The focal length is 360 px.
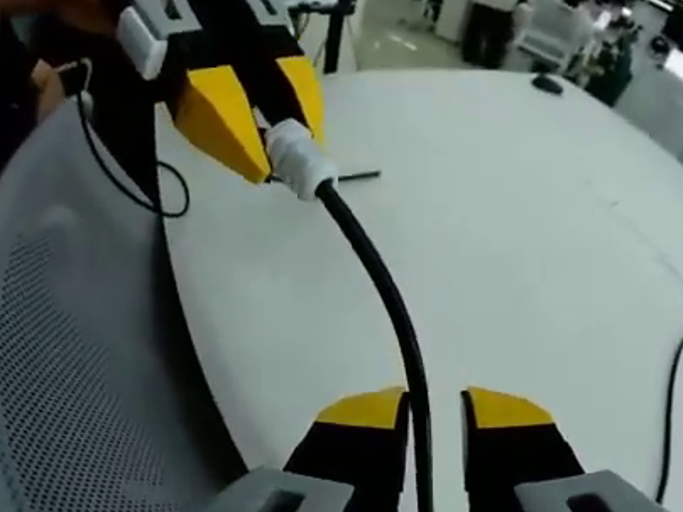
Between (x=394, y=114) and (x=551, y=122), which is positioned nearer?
(x=394, y=114)

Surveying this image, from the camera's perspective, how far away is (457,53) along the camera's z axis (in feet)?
10.775

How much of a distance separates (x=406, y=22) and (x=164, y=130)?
177.87 inches

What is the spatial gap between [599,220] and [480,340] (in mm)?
312

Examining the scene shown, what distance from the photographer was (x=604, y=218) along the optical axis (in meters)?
0.428

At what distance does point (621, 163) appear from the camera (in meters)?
0.568

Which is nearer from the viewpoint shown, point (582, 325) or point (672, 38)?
point (582, 325)

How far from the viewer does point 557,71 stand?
228.5 centimetres

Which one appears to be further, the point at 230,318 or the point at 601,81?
the point at 601,81

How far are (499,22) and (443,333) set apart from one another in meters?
3.583

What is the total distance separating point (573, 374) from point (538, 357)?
1.60 inches

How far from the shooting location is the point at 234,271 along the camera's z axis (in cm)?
31.9

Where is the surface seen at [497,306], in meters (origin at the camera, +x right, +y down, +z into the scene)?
(0.146, 0.051, 0.316)

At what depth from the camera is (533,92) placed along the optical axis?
76.1 centimetres

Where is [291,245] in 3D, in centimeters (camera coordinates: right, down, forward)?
(-4.9, -0.9, 34.6)

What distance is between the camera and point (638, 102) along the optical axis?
0.760 m

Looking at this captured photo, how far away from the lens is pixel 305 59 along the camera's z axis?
0.495 feet
